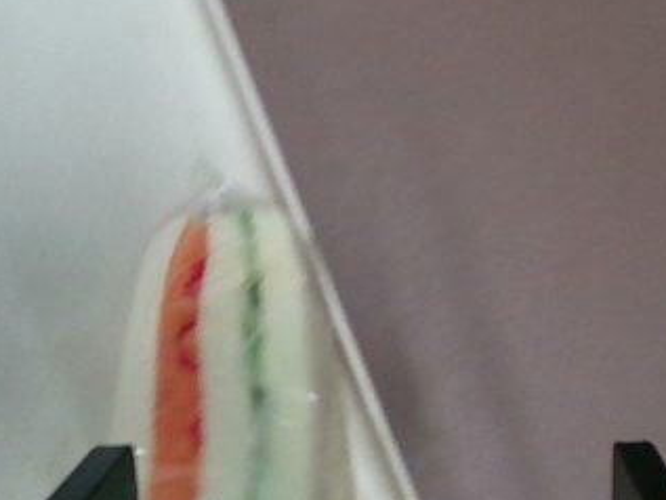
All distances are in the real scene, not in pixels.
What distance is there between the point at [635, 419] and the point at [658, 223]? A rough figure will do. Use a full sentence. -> As the crow flies, the point at [635, 419] to the point at [658, 223] is 7 cm.
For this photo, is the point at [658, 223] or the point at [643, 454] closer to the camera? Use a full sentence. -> Of the point at [658, 223] and the point at [643, 454], the shallower in depth is the point at [643, 454].
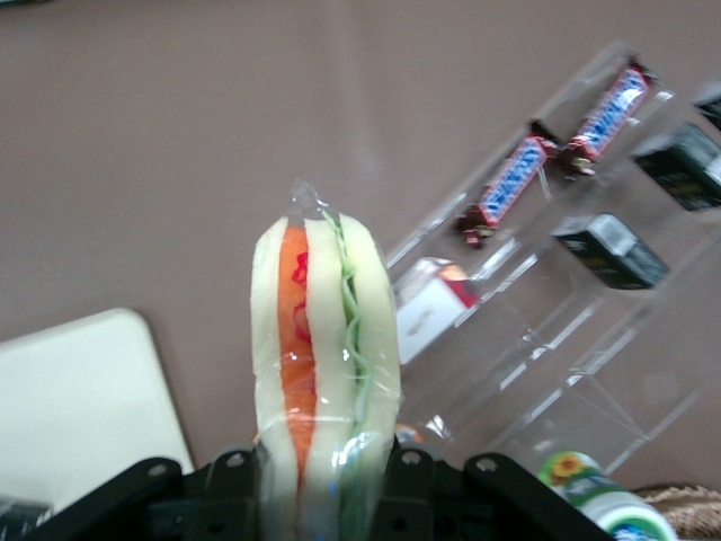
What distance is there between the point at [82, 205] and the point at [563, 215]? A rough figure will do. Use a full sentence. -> As the crow flies, the point at [82, 205] to the point at [563, 215] is 54 cm.
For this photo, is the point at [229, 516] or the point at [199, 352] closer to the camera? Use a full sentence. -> Of the point at [229, 516] and the point at [199, 352], the shallower in depth is the point at [229, 516].
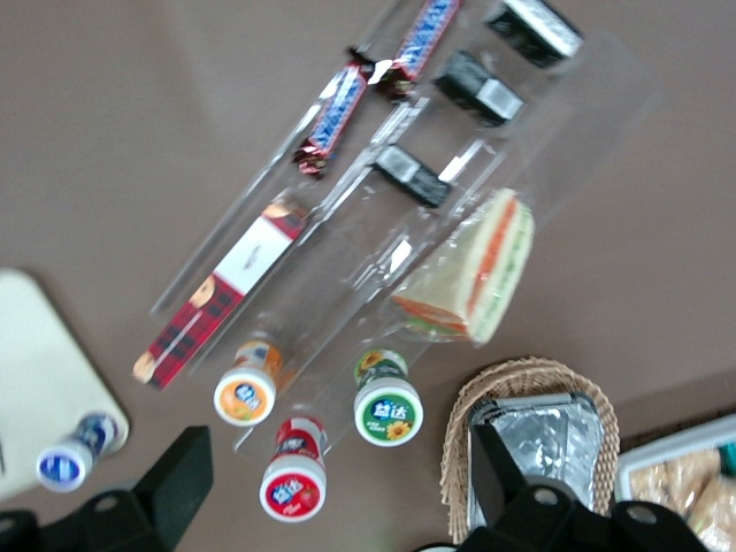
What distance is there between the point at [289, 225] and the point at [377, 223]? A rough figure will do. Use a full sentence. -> As the crow flies, the point at [289, 225] to the point at [377, 223] is 14 cm.
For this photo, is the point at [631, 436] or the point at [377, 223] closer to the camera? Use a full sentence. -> Of the point at [631, 436] and the point at [377, 223], the shallower in depth is the point at [377, 223].
